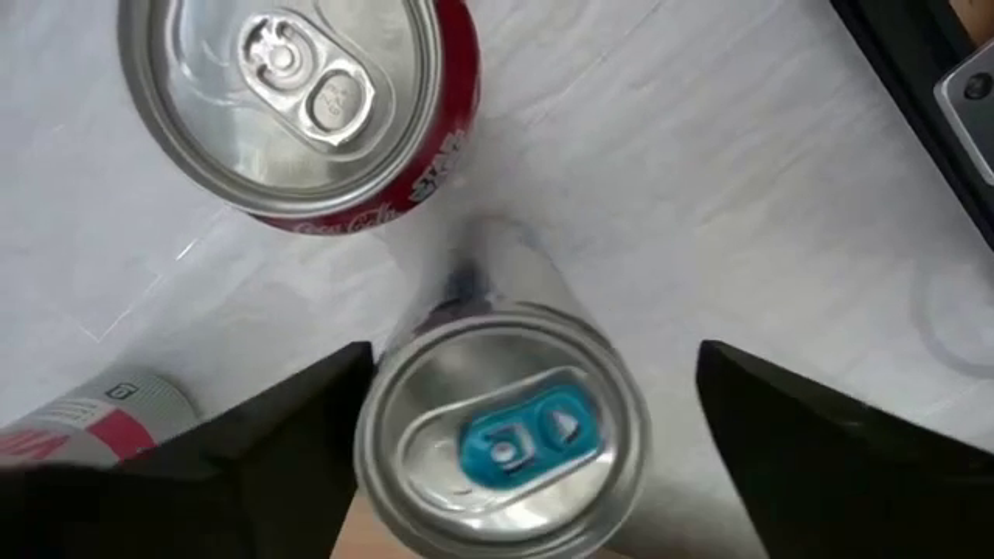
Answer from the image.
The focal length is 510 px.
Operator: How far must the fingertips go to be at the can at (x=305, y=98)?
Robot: 7 cm
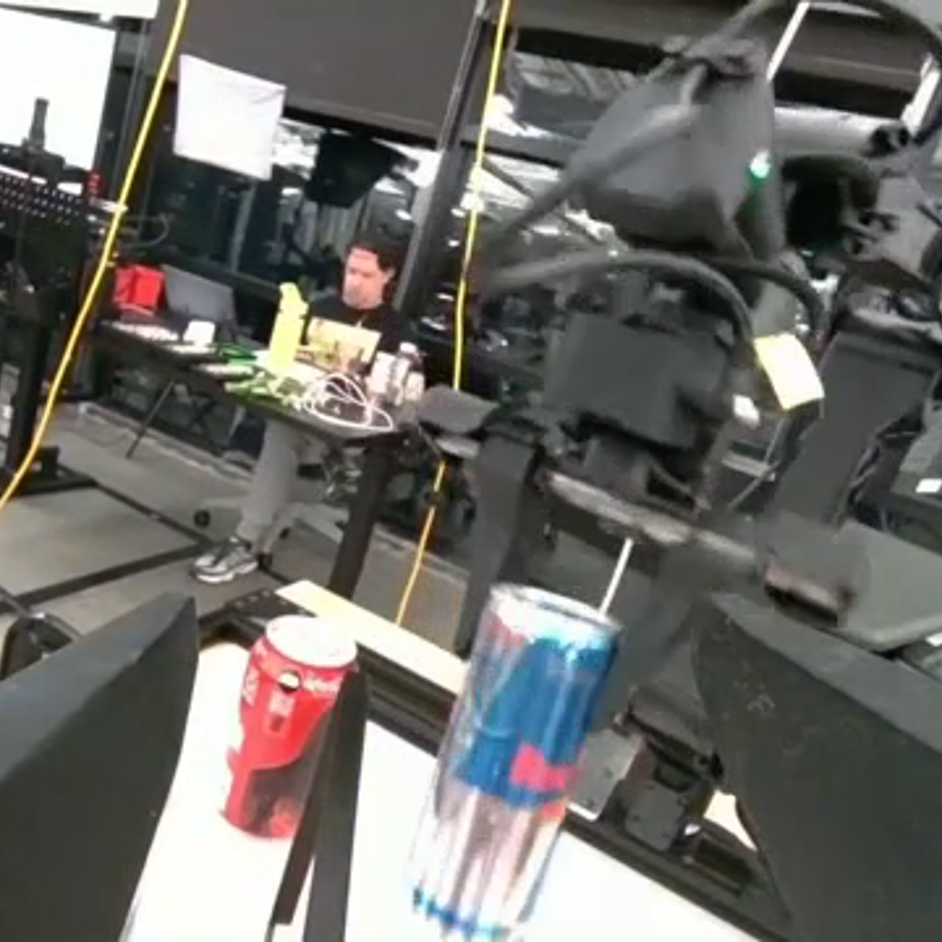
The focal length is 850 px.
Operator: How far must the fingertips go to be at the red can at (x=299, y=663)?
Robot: 37 cm
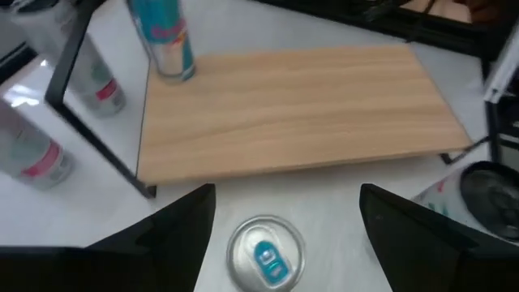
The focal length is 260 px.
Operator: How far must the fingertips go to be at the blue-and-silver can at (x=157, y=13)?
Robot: 25 cm
